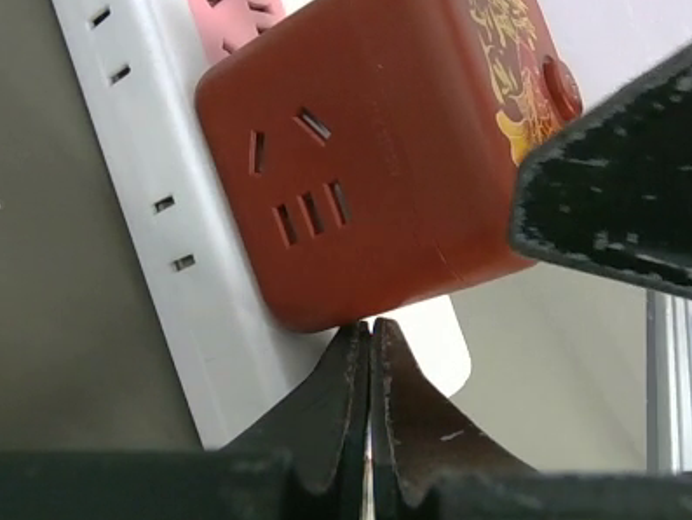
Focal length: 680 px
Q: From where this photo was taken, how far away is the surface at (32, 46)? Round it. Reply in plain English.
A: The surface at (32, 46) sits about 15 centimetres away.
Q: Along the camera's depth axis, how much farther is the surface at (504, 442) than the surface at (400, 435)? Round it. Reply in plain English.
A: 18 centimetres, approximately.
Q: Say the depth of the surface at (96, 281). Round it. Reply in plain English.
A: Around 14 centimetres.
